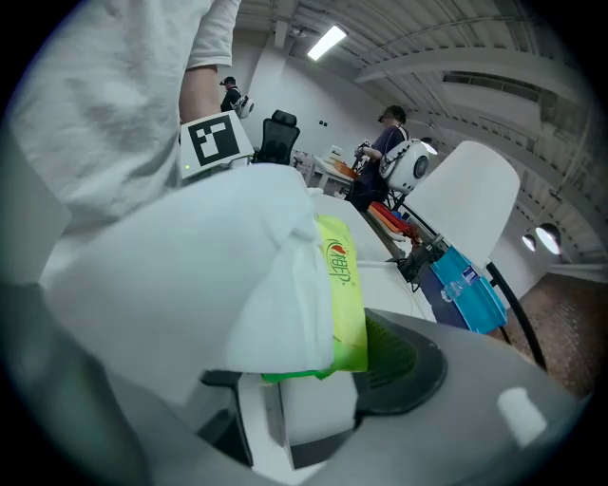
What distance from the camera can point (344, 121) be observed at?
102.68 inches

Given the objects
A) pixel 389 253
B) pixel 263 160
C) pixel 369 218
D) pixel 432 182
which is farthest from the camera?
pixel 263 160

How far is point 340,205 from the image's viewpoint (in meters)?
0.63

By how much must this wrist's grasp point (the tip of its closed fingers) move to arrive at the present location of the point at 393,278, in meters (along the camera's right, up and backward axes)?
(0.179, -0.020, -0.141)

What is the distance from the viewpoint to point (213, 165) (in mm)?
143

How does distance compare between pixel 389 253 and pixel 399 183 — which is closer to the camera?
pixel 389 253

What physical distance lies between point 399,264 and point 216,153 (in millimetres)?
428

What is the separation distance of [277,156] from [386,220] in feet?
5.66

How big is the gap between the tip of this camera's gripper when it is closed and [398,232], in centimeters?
63.0

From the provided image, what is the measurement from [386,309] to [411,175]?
38.82 inches

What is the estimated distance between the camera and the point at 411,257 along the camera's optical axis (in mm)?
299

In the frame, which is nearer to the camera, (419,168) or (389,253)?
(389,253)

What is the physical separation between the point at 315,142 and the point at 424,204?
3.42m

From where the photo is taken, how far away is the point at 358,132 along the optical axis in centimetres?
276.5

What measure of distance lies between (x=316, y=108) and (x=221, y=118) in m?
3.55

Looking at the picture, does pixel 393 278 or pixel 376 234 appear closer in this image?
pixel 393 278

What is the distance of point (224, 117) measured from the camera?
0.13 metres

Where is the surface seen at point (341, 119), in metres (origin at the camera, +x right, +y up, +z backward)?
(0.815, 2.730, -2.580)

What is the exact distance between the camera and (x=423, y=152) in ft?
2.23

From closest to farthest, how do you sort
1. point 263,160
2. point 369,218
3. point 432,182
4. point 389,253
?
point 432,182, point 389,253, point 369,218, point 263,160

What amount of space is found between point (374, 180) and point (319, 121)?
8.873 feet

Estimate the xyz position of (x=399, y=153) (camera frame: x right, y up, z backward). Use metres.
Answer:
(0.624, 0.581, -0.758)

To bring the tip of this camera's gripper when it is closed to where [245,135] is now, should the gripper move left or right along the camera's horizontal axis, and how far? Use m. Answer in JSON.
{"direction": "left", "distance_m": 0.067}

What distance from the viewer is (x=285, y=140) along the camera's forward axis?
165.0 centimetres

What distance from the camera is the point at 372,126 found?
2.68m

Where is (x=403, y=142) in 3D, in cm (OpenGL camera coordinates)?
(64.8, 64.9, -72.5)

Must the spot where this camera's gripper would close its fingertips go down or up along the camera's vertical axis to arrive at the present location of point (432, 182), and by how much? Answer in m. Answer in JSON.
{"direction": "up", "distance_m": 0.168}
